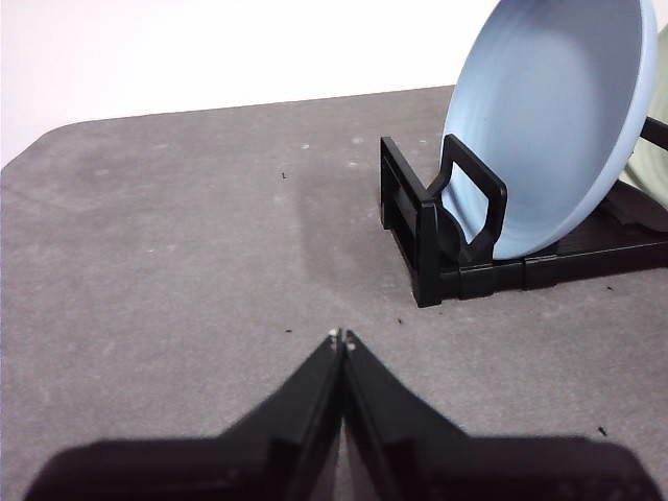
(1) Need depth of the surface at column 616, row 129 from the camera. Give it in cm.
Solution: 25.1
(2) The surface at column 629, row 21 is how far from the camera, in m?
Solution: 0.248
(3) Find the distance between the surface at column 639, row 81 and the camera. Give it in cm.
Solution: 22.9
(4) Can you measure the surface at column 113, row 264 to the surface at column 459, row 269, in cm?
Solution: 26.8
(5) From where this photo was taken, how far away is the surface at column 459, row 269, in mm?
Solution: 313
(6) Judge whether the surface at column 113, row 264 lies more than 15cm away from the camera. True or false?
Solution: True
